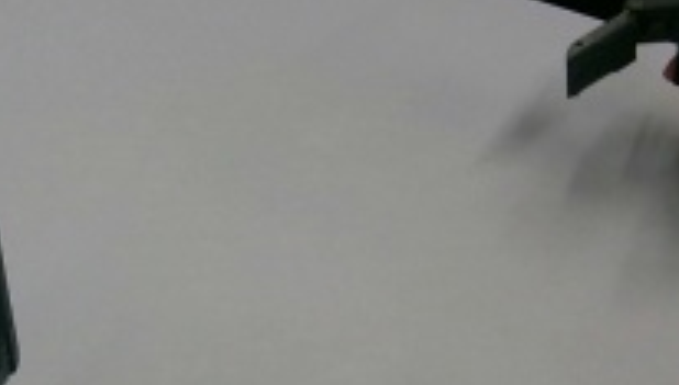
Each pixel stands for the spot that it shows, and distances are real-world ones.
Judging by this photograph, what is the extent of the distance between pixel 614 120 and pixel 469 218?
150mm

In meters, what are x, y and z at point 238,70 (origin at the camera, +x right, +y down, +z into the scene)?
(-0.055, -0.065, 0.392)

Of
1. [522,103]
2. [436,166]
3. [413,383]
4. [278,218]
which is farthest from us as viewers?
[522,103]

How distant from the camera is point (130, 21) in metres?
0.417

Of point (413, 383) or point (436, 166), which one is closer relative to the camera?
point (413, 383)

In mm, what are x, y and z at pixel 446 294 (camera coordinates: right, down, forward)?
(40, 39, 269)

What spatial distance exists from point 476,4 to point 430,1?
3.5cm

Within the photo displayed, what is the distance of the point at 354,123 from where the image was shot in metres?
0.365

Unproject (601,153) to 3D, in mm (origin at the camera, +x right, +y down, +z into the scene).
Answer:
(136, -20, 385)

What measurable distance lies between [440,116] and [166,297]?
199 millimetres

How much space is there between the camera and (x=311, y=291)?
25.7 cm

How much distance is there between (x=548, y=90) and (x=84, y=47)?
0.265 metres

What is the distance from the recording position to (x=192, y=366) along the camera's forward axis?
0.217 m

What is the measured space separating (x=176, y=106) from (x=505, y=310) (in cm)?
18.5

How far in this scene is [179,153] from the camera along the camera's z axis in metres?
0.318

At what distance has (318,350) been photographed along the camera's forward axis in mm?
233

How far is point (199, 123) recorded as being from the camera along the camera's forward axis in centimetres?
34.2

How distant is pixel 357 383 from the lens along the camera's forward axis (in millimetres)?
224

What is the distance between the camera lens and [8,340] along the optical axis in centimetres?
8.5

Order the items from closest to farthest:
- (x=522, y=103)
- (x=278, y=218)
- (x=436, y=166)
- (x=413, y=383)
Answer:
1. (x=413, y=383)
2. (x=278, y=218)
3. (x=436, y=166)
4. (x=522, y=103)

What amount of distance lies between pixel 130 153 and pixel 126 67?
0.267ft

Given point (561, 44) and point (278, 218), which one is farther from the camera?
point (561, 44)

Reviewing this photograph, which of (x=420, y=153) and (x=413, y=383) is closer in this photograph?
(x=413, y=383)
